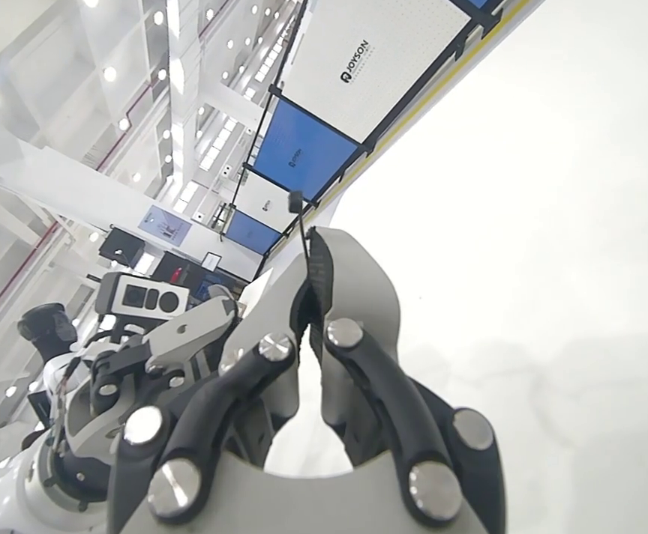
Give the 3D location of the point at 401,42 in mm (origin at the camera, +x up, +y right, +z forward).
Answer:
(1507, 530, 2201)

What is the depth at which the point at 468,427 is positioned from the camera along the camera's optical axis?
0.07m

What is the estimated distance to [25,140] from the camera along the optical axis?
416.3 cm

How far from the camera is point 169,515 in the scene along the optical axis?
0.173 ft

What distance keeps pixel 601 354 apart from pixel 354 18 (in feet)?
8.65

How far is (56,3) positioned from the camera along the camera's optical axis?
3557 millimetres

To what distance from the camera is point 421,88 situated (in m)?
2.44

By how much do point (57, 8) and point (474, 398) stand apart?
17.952ft

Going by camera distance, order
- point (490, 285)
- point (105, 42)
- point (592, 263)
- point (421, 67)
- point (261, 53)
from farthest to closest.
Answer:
1. point (261, 53)
2. point (105, 42)
3. point (421, 67)
4. point (490, 285)
5. point (592, 263)

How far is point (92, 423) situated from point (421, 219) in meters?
0.31

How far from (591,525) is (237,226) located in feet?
16.55

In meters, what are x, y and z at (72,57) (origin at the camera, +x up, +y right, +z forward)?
(2.795, -3.312, 4.271)

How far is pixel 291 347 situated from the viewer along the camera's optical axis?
0.272 feet

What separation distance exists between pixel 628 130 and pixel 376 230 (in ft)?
0.93

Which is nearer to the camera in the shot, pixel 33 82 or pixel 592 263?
pixel 592 263

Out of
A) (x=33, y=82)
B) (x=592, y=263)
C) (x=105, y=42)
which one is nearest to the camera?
(x=592, y=263)

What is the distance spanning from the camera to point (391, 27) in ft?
7.04

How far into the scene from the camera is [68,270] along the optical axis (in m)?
5.54

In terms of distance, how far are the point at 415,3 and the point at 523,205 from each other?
2.38 m

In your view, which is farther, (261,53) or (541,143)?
(261,53)

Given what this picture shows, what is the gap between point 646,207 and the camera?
155 millimetres

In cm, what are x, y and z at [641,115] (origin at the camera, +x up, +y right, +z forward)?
(8.0, 16.7, 17.7)

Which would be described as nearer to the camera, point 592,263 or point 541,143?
point 592,263
